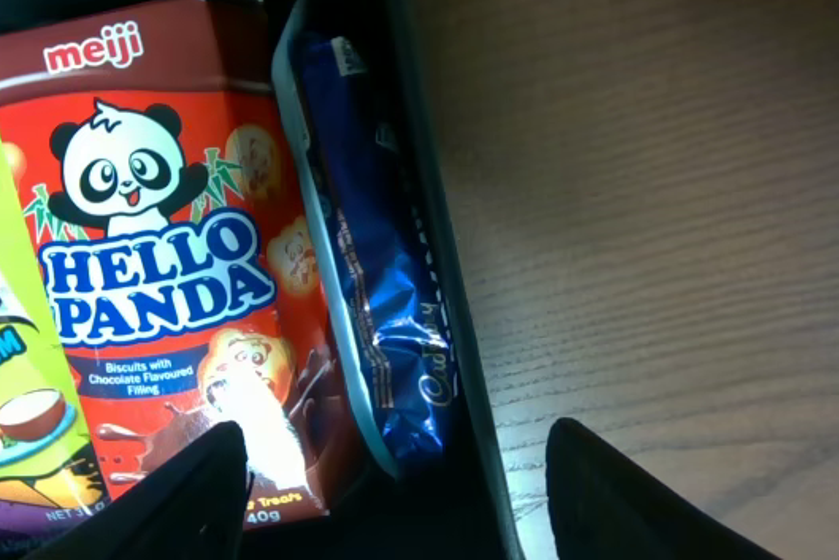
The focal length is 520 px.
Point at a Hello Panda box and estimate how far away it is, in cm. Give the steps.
Location: (132, 100)
Endpoints: (50, 300), (310, 242)
Apparent size = sqrt((310 - 50)**2 + (300 - 242)**2) = 266 px
True size ~ 6.7 cm
Depth = focal length * true size / apparent size = 520 * 6.7 / 266 = 13.1 cm
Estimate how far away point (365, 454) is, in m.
0.157
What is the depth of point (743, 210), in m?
0.173
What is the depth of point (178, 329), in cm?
13.1
